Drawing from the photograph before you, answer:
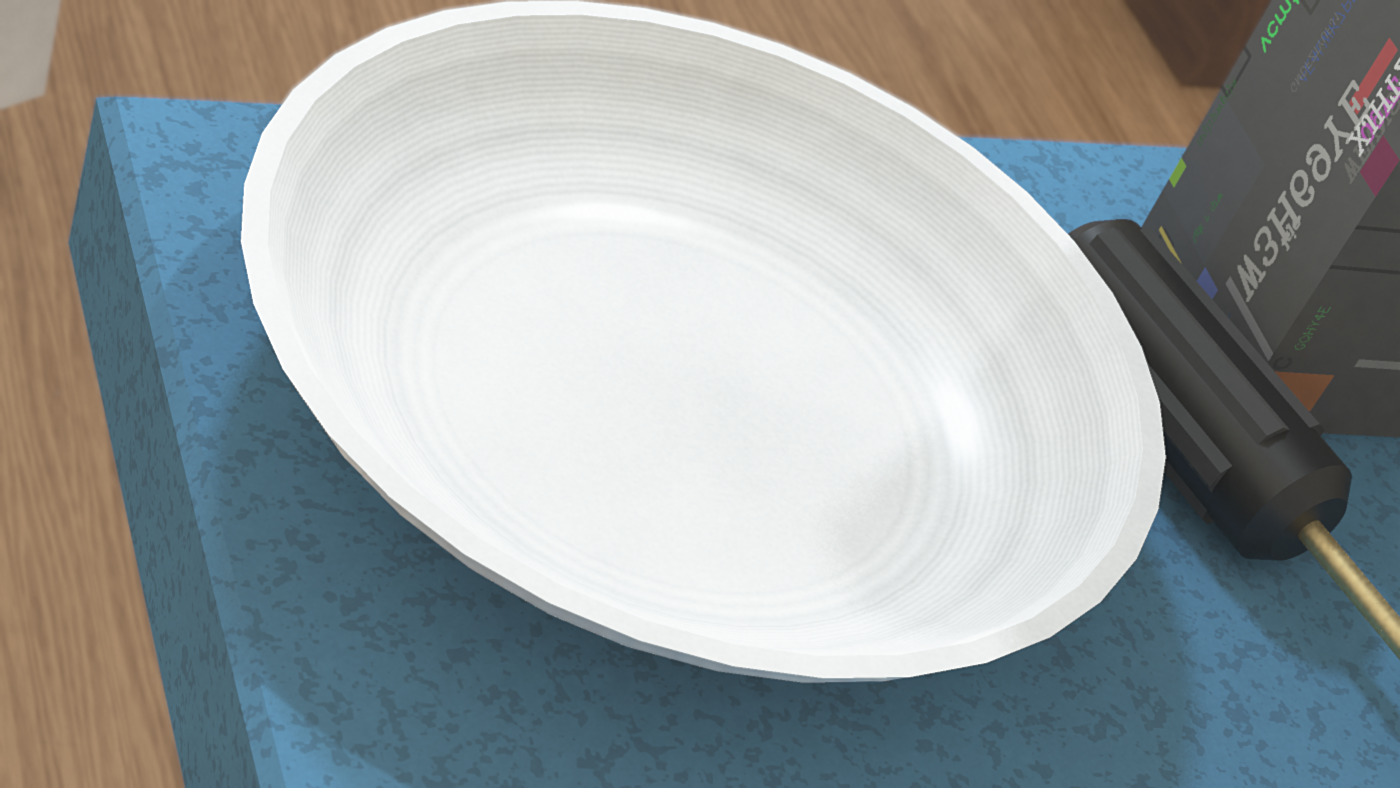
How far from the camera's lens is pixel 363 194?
0.303 m

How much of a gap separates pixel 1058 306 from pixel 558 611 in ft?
0.325

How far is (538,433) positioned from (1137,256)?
9.2 centimetres

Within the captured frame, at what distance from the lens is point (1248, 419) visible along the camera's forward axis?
317 mm

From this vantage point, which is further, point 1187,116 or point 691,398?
point 1187,116

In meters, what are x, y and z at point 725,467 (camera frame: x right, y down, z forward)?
(0.003, 0.009, 0.300)

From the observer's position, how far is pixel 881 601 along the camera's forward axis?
0.947ft

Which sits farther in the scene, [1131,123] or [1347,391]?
[1131,123]

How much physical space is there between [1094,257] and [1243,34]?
4.785ft

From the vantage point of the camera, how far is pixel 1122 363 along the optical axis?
311mm

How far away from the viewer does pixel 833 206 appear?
13.17 inches

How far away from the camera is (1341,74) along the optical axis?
32.3 centimetres

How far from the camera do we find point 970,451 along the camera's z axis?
1.026ft

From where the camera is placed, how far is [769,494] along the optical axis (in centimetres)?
29.9

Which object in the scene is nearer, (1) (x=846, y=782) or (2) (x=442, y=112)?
(1) (x=846, y=782)

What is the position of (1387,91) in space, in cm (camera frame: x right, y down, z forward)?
(8.9, -3.9, 31.4)

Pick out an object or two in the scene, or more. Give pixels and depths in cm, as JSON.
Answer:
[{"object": "bowl", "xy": [701, 342], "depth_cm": 31.5}]

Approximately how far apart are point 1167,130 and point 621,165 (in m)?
1.429
